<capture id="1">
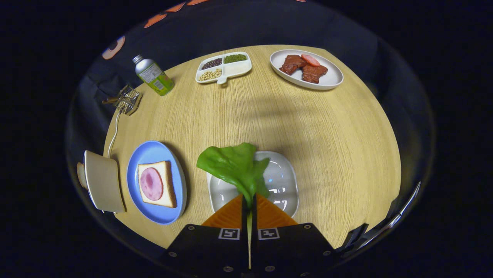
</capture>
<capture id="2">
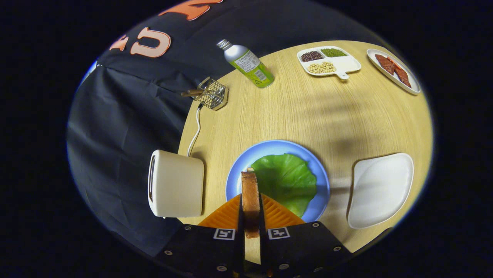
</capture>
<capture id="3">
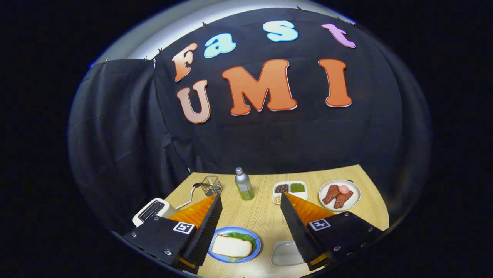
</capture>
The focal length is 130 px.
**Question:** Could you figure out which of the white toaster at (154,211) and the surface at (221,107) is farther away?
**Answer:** the surface at (221,107)

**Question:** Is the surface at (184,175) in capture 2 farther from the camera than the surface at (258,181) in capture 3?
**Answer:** no

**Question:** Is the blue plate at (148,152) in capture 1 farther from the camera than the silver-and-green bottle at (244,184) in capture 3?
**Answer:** no

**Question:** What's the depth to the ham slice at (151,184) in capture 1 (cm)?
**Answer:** 18.8 centimetres

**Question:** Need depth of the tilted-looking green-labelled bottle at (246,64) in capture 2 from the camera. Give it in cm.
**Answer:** 23.7 centimetres

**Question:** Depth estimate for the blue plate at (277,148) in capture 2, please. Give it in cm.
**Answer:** 22.7 centimetres

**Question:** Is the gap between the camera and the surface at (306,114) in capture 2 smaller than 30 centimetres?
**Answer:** yes

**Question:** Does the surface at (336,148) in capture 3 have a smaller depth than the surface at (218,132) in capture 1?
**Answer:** no

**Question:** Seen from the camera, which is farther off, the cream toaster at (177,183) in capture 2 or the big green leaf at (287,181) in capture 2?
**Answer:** the cream toaster

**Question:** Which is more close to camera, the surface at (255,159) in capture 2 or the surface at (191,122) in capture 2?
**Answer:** the surface at (255,159) in capture 2

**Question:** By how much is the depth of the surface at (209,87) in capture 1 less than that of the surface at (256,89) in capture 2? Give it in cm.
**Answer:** 6.8 centimetres

